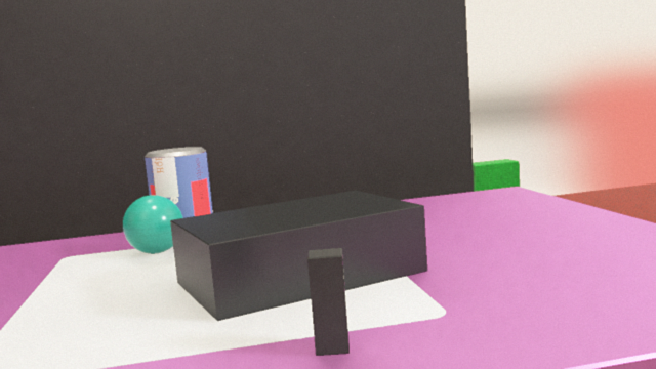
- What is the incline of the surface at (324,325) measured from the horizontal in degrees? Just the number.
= 90
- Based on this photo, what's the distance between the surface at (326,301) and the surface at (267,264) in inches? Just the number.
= 4.3
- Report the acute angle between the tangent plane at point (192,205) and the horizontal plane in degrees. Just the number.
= 90
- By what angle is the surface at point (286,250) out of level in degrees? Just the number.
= 90
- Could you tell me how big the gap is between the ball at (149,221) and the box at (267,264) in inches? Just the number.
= 4.2
